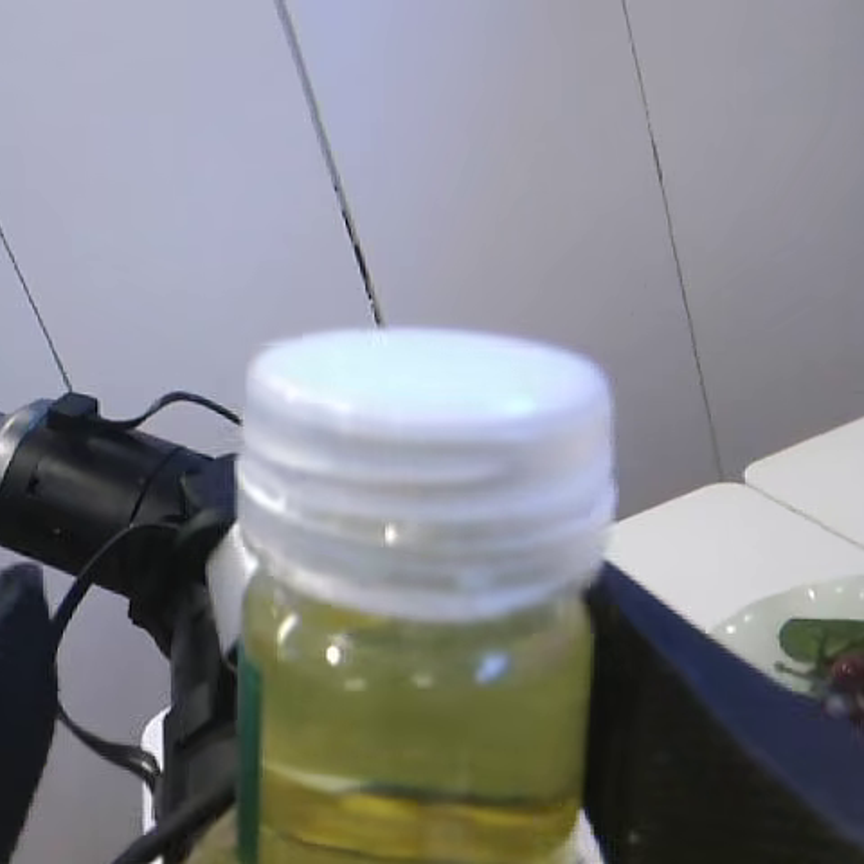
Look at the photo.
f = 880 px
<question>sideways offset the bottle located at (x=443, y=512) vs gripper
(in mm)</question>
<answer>15 mm right</answer>
